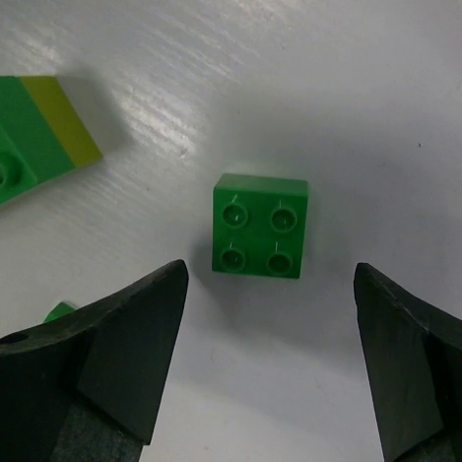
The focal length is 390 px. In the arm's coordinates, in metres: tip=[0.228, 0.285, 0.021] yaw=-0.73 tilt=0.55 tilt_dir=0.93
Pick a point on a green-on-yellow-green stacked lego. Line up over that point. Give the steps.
Green-on-yellow-green stacked lego: pixel (9, 147)
Where the gripper would land: (268, 271)
Gap right in the image ≈ -0.067 m
Gap up in the image ≈ 0.053 m
Image right, in the arm's axes = (cos(yaw), sin(yaw)) = (cos(-0.73), sin(-0.73)) = (0.745, -0.667)
Image up, in the arm's axes = (-sin(yaw), cos(yaw)) = (0.667, 0.745)
Move = gap right × image right + gap up × image up = -0.067 × (0.745, -0.667) + 0.053 × (0.667, 0.745) = (-0.015, 0.084) m
New position = tip + move = (0.228, 0.285) + (-0.015, 0.084) = (0.213, 0.369) m
Length of the move = √((-0.015)² + 0.084²) = 0.085 m
Already lined up (within 0.02 m)? 0.085 ≥ 0.02, so no
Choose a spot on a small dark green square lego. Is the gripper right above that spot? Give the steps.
Small dark green square lego: pixel (260, 226)
Where the gripper would land: (268, 271)
Gap right in the image ≈ -0.001 m
Gap up in the image ≈ 0.023 m
Image right, in the arm's axes = (cos(yaw), sin(yaw)) = (cos(-0.73), sin(-0.73)) = (0.745, -0.667)
Image up, in the arm's axes = (-sin(yaw), cos(yaw)) = (0.667, 0.745)
Move = gap right × image right + gap up × image up = -0.001 × (0.745, -0.667) + 0.023 × (0.667, 0.745) = (0.015, 0.018) m
New position = tip + move = (0.228, 0.285) + (0.015, 0.018) = (0.243, 0.303) m
Length of the move = √(0.015² + 0.018²) = 0.023 m
Lined up (within 0.02 m)? 0.023 ≥ 0.02, so no
